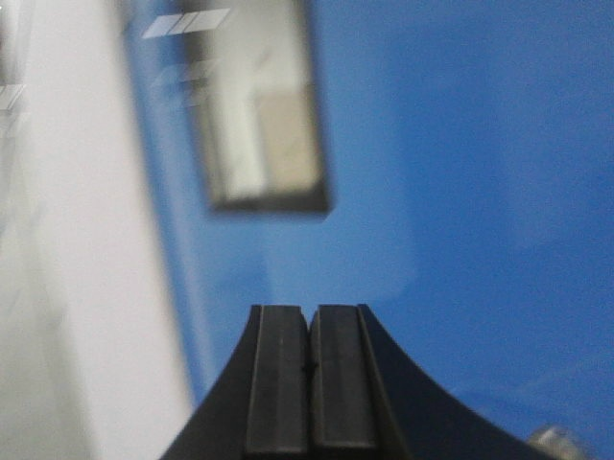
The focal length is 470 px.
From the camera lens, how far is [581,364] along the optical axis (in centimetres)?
23.0

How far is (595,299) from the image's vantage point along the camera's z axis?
221 millimetres

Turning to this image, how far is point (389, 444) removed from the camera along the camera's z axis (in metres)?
0.07

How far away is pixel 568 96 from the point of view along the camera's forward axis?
8.42 inches

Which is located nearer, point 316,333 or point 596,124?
point 316,333

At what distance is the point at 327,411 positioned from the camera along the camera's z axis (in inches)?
3.01

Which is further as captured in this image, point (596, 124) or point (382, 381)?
point (596, 124)

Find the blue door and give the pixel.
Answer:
(460, 192)

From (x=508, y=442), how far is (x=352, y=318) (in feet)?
0.14

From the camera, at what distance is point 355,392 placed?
0.264ft

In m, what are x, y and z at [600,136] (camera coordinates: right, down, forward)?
(0.127, -0.035, 0.209)

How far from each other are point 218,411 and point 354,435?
0.02m

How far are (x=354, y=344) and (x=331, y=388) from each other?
13 mm

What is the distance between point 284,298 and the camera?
47.8 centimetres

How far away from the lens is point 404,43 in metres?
0.28

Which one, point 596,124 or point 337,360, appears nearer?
point 337,360

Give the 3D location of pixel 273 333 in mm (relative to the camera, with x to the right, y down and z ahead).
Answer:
(-7, 24, 95)

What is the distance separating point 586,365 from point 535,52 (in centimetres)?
15.0
